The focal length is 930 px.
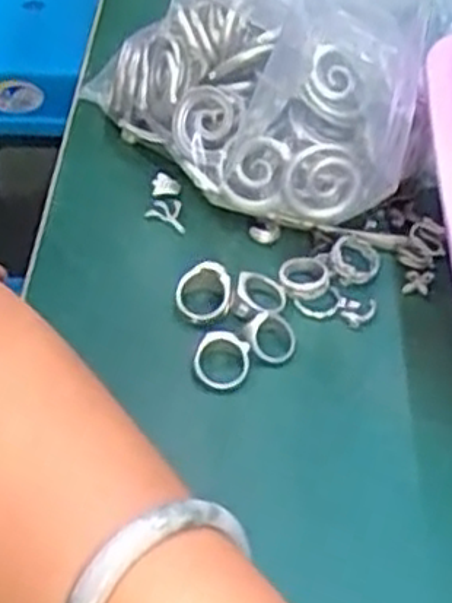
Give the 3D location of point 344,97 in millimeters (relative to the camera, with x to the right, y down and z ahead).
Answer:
(55, -94, 425)

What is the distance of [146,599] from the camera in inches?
9.92

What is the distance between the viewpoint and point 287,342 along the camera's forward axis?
1.337 ft

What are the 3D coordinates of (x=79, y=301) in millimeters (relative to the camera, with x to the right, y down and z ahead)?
(-66, 0, 424)

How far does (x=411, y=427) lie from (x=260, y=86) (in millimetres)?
176

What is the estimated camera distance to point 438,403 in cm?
39.2

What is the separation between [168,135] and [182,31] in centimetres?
5.1

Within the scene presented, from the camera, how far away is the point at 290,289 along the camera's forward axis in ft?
1.394

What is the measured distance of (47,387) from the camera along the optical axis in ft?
0.988

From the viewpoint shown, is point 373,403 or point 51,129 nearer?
point 373,403

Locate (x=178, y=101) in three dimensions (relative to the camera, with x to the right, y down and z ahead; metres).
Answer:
(-0.023, -0.096, 0.448)

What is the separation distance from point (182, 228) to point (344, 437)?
5.30 inches

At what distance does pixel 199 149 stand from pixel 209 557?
229 mm

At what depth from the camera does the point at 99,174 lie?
487 mm

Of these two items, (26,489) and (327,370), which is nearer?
(26,489)

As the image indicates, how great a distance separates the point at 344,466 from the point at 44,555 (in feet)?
0.469

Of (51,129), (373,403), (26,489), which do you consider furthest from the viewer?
(51,129)

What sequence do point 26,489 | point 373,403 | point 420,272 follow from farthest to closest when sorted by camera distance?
point 420,272
point 373,403
point 26,489

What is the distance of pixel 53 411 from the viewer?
295mm

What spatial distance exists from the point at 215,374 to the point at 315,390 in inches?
1.70

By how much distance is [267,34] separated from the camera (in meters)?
0.438

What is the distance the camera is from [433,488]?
1.212 ft
